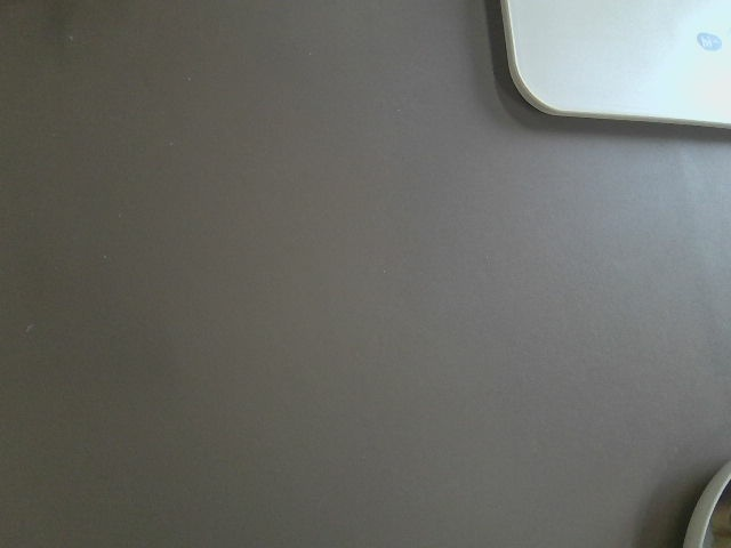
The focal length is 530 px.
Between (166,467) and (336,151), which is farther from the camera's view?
(336,151)

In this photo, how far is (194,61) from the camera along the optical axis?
29.7cm

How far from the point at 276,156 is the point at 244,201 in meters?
0.033

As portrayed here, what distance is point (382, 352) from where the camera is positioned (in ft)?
0.997

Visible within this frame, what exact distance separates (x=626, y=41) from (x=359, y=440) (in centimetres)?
34.7

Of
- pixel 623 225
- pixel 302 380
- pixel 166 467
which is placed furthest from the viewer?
pixel 623 225

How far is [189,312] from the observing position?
275mm

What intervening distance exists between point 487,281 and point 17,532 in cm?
27.5

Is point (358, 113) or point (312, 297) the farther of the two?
point (358, 113)

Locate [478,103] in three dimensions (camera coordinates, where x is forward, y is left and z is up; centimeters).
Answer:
(35.2, -7.4, 11.5)

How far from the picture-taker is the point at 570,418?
336 mm

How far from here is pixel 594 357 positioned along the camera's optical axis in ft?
1.144

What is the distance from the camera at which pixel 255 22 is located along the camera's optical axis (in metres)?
0.312

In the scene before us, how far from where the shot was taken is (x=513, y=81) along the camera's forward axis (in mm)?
361

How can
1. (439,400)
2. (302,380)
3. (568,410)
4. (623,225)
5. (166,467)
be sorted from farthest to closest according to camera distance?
(623,225) > (568,410) > (439,400) > (302,380) > (166,467)

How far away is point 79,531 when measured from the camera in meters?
0.244

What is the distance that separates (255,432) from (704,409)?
1.014 feet

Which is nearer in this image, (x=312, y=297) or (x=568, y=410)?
(x=312, y=297)

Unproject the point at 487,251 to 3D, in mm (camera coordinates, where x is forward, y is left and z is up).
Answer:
(336, -77, 16)

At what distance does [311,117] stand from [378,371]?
6.06 inches

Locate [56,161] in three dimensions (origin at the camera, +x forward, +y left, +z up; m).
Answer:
(0.267, 0.156, 0.058)

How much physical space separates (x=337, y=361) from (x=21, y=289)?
0.160 metres

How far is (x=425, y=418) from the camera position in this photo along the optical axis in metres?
0.305
